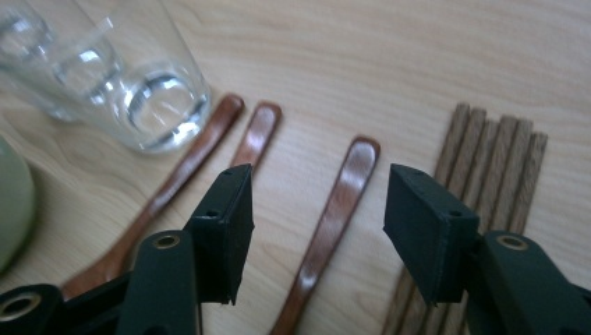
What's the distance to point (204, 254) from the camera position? 72 mm
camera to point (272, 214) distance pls 159 mm
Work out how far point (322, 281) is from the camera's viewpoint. 144 mm
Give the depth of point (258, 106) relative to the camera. 178 mm
